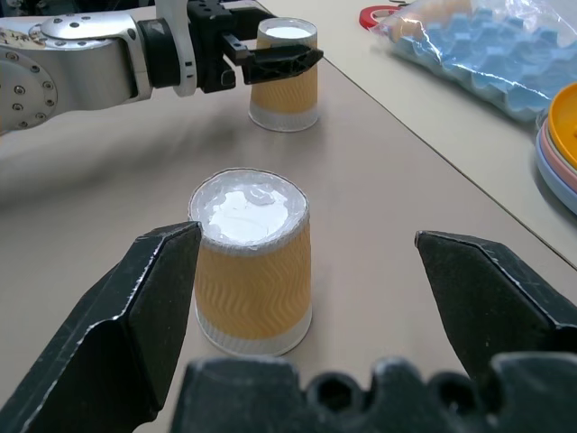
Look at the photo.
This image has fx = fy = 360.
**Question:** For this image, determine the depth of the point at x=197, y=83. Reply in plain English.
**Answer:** It's about 29.1 cm away.

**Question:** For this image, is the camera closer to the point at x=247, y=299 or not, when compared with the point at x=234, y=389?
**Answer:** no

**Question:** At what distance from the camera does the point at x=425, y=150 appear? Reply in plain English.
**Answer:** Looks like 34.2 cm.

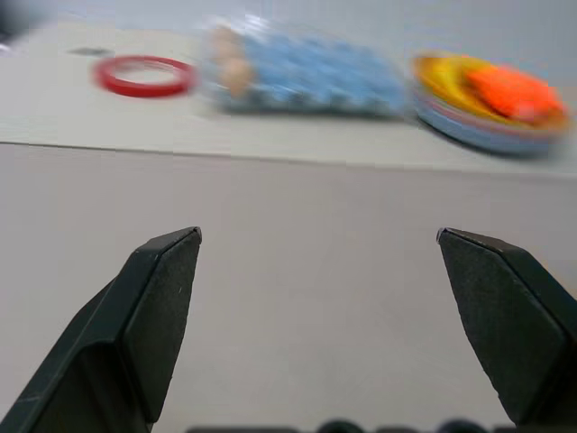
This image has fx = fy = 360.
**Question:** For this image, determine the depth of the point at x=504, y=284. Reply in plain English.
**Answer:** It's about 7.3 cm away.

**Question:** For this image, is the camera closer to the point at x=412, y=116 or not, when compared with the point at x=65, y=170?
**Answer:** no

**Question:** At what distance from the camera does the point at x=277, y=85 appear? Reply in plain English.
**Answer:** Looks like 40.1 cm.

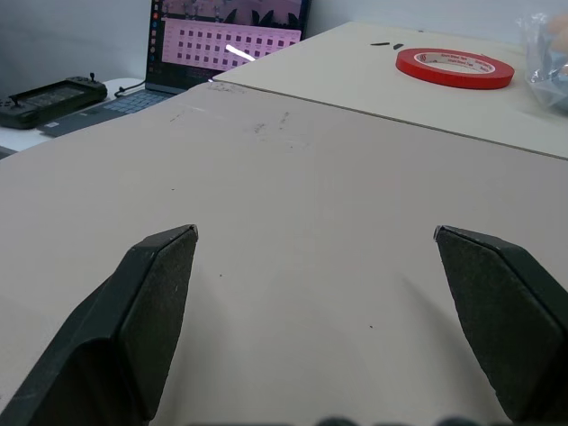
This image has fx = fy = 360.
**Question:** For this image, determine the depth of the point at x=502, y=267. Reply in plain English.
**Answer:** It's about 7.3 cm away.

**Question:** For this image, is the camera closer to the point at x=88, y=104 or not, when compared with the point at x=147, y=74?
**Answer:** yes

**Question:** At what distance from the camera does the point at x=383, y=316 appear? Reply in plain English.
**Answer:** Looks like 11.7 cm.

